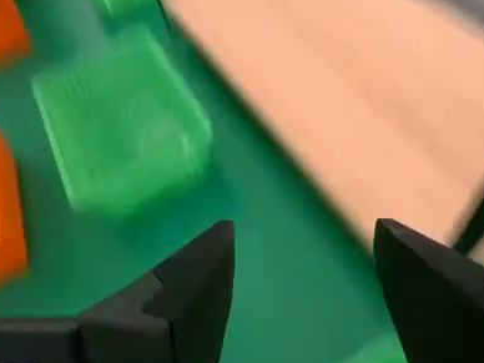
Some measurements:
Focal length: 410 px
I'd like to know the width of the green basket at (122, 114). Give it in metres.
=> 0.110m
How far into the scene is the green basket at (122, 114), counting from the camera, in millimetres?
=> 384mm
